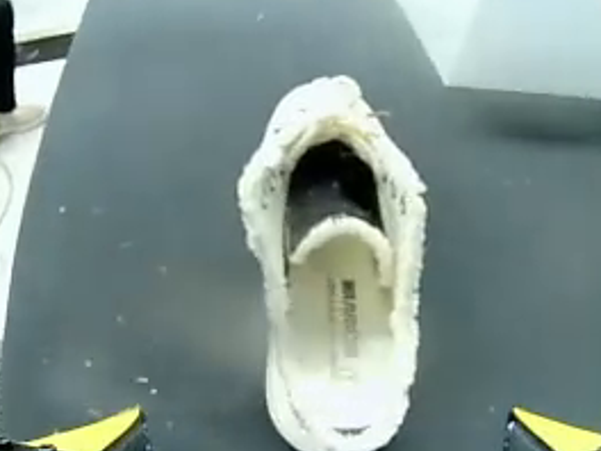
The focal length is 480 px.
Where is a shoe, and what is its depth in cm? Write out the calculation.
Location: (333, 199)
Edge pixels: (265, 279), (423, 257)
Size in pixels = √((423 − 265)² + (279 − 257)²) = 160 px
Physical size ≈ 7.9 cm
Depth = focal length × physical size / size in pixels = 480 × 7.9 / 160 = 23.7 cm
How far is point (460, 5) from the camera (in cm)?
40.1
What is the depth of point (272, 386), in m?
0.250
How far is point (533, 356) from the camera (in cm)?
31.0
